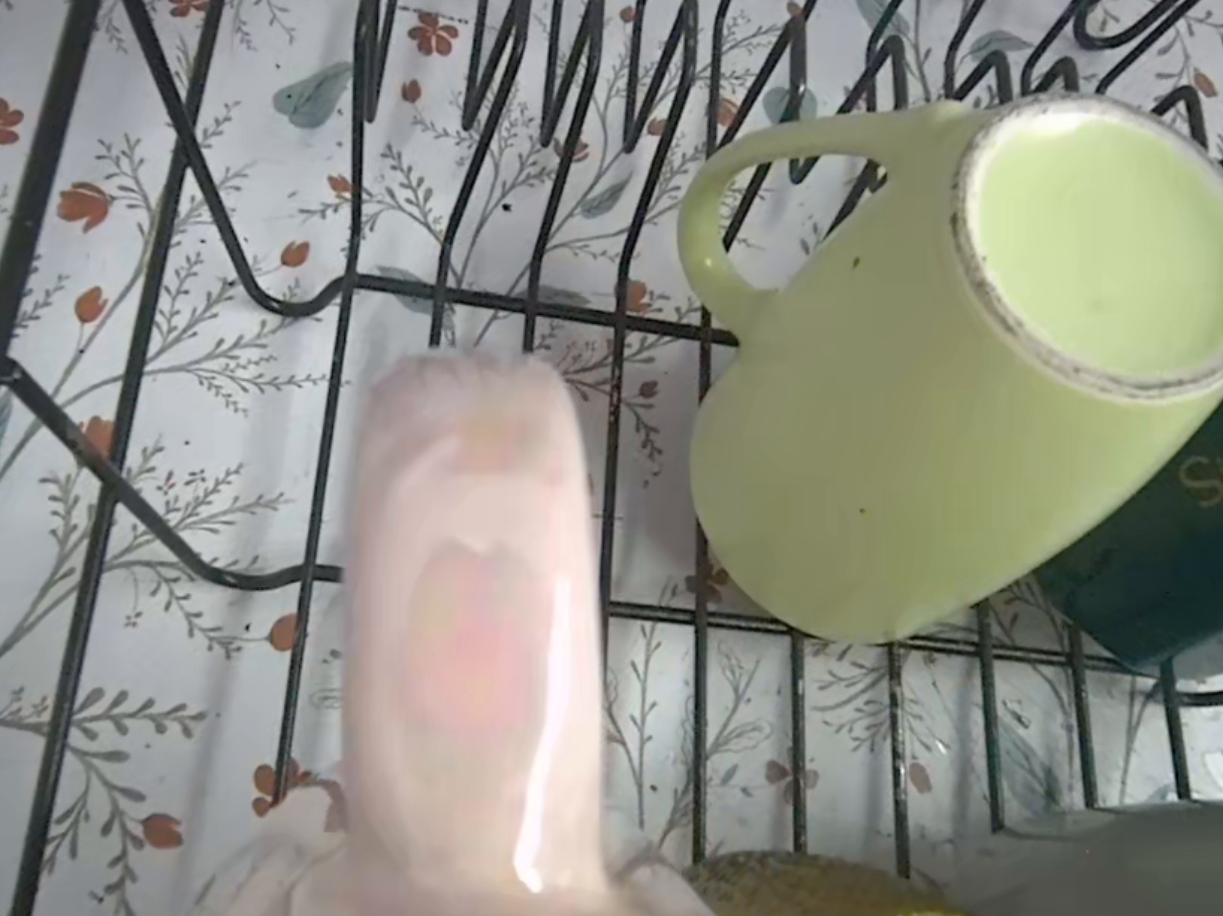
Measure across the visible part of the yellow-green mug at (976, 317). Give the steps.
Physical size ≈ 9.1 cm
Edges: (965, 106), (991, 593)
Apparent size = sqrt((991 - 965)^2 + (593 - 106)^2) = 488 px
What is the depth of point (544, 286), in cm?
31.2
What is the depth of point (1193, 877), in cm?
17.8
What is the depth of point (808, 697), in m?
0.28
